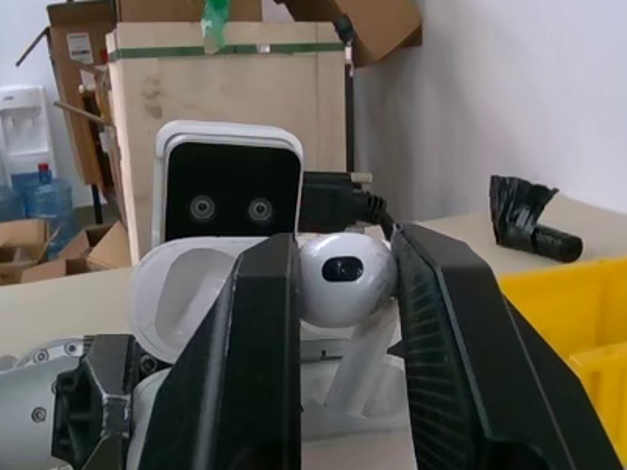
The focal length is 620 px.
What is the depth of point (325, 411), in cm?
11.5
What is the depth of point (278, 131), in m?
0.202
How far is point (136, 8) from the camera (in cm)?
102.8
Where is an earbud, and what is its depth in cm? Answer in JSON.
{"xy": [348, 269], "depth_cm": 9.7}
